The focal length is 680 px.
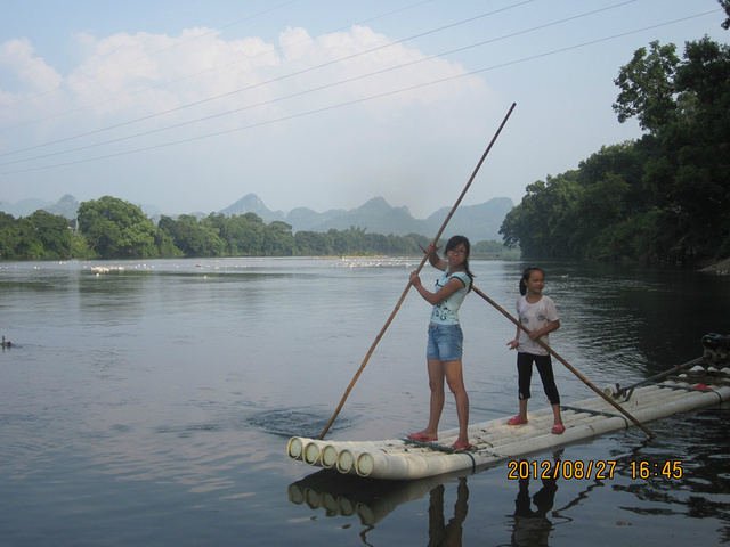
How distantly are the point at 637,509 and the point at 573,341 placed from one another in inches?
431

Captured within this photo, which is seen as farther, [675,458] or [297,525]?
[675,458]

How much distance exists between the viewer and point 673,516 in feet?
17.9

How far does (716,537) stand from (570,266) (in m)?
66.4

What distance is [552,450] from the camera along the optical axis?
716 cm

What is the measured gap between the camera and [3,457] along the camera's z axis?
7.30 meters

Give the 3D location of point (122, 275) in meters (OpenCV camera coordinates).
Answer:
(-20.02, 0.14, 56.06)

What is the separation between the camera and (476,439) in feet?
23.2

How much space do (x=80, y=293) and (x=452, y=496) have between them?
3111cm

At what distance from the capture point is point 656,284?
3591 cm

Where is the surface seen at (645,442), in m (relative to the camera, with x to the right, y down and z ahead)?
(3.06, 1.85, 7.43)

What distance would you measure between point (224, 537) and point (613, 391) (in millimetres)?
5727

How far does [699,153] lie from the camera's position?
34938 millimetres

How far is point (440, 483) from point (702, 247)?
2069 inches

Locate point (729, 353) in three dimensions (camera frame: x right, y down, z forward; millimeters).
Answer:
(5607, 1237, 10445)

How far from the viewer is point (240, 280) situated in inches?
1860

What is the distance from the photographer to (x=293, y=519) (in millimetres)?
5590

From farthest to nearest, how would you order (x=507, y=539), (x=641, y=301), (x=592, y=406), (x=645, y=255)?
1. (x=645, y=255)
2. (x=641, y=301)
3. (x=592, y=406)
4. (x=507, y=539)

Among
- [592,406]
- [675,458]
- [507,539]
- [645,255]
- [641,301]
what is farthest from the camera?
[645,255]

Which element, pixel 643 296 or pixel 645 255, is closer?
pixel 643 296

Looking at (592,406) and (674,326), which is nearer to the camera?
(592,406)

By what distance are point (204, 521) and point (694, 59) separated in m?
34.9

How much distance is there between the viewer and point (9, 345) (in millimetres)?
15352
